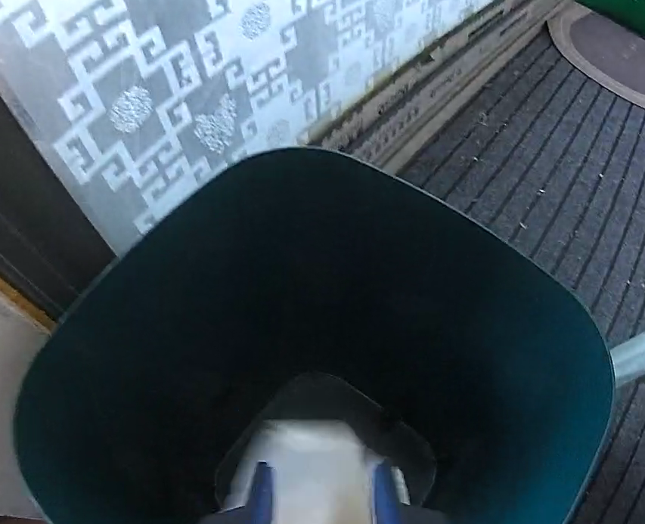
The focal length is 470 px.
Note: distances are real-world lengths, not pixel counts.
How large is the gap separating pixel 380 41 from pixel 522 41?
0.50 m

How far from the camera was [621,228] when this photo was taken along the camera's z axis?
553 mm

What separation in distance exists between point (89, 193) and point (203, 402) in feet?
0.60

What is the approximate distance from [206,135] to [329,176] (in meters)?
0.13

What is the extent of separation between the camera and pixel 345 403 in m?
0.44

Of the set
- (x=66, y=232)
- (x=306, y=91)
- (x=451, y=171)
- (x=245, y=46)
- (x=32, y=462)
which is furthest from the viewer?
(x=451, y=171)

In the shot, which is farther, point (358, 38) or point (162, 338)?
point (358, 38)

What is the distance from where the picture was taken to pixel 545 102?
69.1 cm

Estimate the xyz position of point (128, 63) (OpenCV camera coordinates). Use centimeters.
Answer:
(-10.9, -11.9, 23.5)

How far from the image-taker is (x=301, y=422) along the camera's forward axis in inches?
16.77

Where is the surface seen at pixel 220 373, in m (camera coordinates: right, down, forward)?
(-0.079, 0.085, 0.346)

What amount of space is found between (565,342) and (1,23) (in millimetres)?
304

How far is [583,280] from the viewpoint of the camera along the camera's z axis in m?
0.51

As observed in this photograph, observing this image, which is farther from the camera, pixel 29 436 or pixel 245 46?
pixel 245 46

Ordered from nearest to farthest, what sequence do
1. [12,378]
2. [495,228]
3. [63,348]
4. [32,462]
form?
[32,462]
[63,348]
[12,378]
[495,228]

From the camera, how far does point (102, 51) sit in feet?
0.70

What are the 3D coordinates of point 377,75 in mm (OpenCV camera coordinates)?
(59, -208, 483)

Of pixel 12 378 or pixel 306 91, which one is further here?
pixel 306 91

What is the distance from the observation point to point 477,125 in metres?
0.66

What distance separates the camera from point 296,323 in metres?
0.38

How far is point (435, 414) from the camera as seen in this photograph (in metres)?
0.37

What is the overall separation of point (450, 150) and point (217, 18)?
17.08 inches

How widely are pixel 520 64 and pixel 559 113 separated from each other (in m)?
0.14
